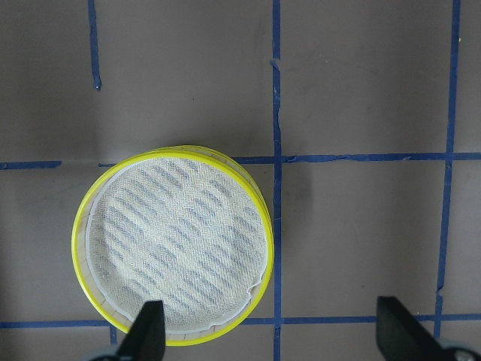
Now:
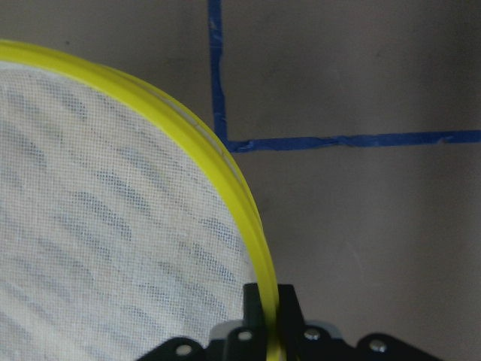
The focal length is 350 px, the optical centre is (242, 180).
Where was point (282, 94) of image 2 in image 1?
[314, 130]
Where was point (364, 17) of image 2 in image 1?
[361, 88]
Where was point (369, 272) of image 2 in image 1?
[362, 236]
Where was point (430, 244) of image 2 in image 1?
[399, 220]
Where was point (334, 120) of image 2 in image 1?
[343, 145]
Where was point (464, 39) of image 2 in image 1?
[419, 101]
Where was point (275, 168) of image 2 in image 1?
[308, 172]
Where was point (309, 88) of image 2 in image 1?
[329, 127]
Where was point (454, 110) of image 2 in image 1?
[413, 141]
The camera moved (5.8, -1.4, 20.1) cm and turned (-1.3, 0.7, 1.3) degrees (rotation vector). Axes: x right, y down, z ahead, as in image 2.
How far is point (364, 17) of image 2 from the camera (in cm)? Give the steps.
In image 1: (361, 88)
Lens distortion: small
With the camera's turn undone = (361, 88) rotated by (1.3, -0.7, -1.3) degrees = (355, 77)
Parallax in y = 77 - 17 = 60 px
Pixels from centre = 77 - 180 = -103 px
Depth = (focal length * move down - pixels from centre * move ahead) / parallax = (350 * (-1.4) - (-103) * 20.1) / 60 = (-490 - (-2070.3)) / 60 = 1580.3 / 60 = 26.3 cm
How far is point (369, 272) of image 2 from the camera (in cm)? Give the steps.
In image 1: (362, 236)
Lens distortion: small
With the camera's turn undone = (362, 236) rotated by (1.3, -0.7, -1.3) degrees = (358, 225)
Parallax in y = 225 - 272 = -47 px
Pixels from centre = 225 - 180 = 45 px
Depth = (focal length * move down - pixels from centre * move ahead) / parallax = (350 * (-1.4) - 45 * 20.1) / (-47) = (-490 - 904.5) / (-47) = -1394.5 / (-47) = 29.7 cm
